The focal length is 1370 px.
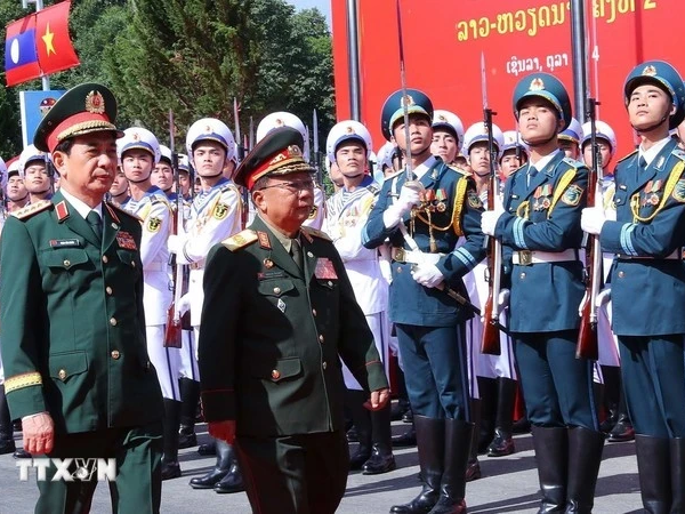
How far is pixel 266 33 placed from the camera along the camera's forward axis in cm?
4558

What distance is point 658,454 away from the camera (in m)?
6.49

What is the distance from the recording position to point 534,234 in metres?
6.78

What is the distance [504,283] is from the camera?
7.22m

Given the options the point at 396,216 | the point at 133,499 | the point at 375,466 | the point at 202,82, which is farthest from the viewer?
the point at 202,82

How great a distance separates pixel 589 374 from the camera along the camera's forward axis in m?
6.86

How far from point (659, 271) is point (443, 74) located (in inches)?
263

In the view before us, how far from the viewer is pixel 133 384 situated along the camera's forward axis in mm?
5180

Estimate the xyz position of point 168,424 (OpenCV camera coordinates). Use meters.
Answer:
(-1.11, 1.07, 8.74)

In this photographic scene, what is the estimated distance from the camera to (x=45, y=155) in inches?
397

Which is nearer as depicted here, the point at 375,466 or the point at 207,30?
the point at 375,466

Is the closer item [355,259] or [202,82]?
[355,259]

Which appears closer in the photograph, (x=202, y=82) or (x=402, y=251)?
(x=402, y=251)

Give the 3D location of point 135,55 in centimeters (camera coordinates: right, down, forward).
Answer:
(-619, -602, 4094)

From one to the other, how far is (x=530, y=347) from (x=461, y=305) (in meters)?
0.55

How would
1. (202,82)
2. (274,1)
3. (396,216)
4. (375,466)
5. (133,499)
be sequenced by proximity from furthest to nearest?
(274,1)
(202,82)
(375,466)
(396,216)
(133,499)

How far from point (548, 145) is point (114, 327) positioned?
2.78m

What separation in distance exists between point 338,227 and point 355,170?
20.4 inches

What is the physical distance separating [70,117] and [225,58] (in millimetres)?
33880

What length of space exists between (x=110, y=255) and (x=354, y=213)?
3.94 m

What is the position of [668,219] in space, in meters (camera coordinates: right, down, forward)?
(1.49, -0.17, 6.26)

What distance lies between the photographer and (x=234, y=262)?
5.09m

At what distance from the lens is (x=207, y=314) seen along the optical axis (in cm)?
507
